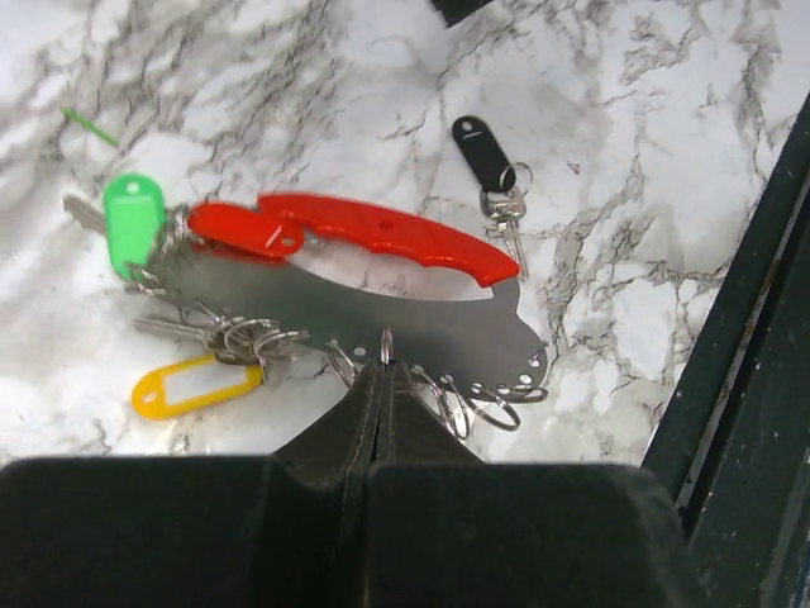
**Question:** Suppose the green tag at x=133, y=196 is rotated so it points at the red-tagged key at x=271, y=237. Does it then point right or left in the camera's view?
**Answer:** Right

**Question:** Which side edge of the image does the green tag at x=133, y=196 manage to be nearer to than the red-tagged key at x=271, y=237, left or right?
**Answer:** Left

